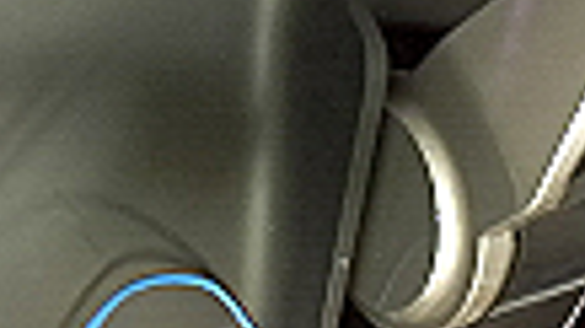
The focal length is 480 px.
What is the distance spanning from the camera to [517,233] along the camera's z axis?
185 mm

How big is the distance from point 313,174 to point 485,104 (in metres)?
0.082

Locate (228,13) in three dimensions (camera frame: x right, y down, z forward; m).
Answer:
(-0.027, -0.064, 0.205)

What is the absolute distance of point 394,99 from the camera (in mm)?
206

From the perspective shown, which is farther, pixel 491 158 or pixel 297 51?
pixel 297 51

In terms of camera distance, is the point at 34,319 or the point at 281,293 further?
the point at 281,293

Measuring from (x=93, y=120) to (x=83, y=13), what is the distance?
41 millimetres

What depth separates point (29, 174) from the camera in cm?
18.7

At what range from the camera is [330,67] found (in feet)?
0.674

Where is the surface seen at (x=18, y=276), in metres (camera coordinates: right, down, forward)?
(-0.110, 0.045, 0.194)

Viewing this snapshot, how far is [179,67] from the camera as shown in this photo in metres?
0.203

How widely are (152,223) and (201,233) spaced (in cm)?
2.4

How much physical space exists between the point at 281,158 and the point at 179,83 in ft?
0.189

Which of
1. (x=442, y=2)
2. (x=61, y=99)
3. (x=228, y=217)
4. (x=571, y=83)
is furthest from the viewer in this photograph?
(x=442, y=2)

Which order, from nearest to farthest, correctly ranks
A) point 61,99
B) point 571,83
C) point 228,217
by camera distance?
1. point 571,83
2. point 61,99
3. point 228,217

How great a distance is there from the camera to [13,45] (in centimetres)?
17.4

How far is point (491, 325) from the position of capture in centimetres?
36.4

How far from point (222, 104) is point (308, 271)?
0.092 meters

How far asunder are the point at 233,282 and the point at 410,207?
9.9 centimetres

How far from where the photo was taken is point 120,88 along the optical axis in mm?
195

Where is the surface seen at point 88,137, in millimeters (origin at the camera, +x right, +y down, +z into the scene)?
(-81, -11, 194)

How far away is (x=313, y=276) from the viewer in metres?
0.238
